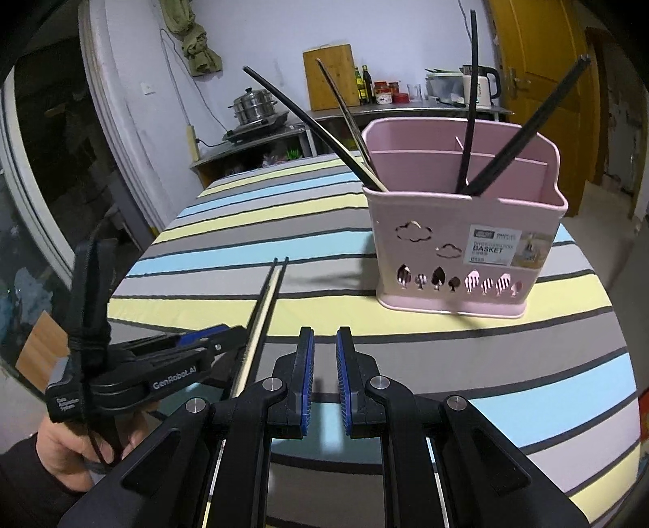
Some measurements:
Prompt: Can you tell how far the kettle at pixel (483, 90) is from the camera in centimetres? Digits only.
Response: 76.1

Prompt: Please estimate how far the kettle at pixel (483, 90) lies from the cutting board at pixel (341, 68). Use centimetres. Digits only.
Response: 82.6

Prompt: What's the camera depth reading for the pink utensil basket at pixel (466, 227) in centimetres? Digits only.
Response: 13.6

